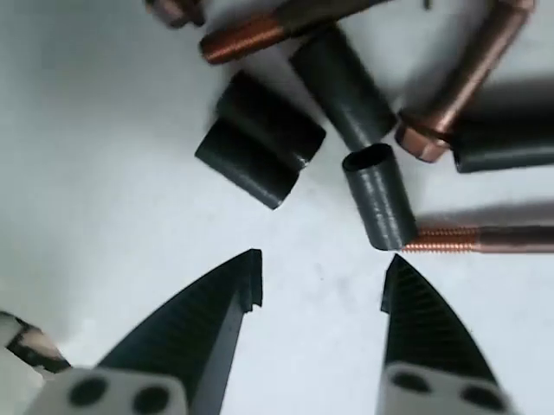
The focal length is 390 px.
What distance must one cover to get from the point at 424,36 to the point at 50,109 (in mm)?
135

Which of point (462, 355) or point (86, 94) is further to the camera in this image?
point (86, 94)

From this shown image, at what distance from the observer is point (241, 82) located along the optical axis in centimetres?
12.0

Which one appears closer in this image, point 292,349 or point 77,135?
point 77,135

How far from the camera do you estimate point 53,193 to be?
6.70 inches

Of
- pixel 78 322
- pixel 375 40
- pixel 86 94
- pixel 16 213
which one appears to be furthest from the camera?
pixel 78 322

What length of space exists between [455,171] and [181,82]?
0.10m

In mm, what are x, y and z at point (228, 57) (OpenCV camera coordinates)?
(-17, -45, 118)

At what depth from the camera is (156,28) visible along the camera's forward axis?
0.13 metres

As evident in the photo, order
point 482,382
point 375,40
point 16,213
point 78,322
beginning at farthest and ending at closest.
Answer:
point 78,322, point 16,213, point 375,40, point 482,382

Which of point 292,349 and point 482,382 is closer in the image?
point 482,382

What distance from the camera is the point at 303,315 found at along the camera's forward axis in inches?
7.20

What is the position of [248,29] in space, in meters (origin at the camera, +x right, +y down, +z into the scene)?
(-0.011, -0.051, 0.112)

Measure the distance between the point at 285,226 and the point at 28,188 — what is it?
114mm

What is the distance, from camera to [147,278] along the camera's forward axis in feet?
0.62

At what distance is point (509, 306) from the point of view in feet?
0.52

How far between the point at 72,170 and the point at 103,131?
0.086 feet

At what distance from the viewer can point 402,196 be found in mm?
128

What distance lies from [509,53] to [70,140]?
15.6 cm

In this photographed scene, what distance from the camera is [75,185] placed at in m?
0.17

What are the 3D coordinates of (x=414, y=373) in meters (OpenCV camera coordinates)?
(0.026, 0.033, 0.078)

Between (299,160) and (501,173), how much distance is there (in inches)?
2.69

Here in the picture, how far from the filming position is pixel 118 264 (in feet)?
0.61
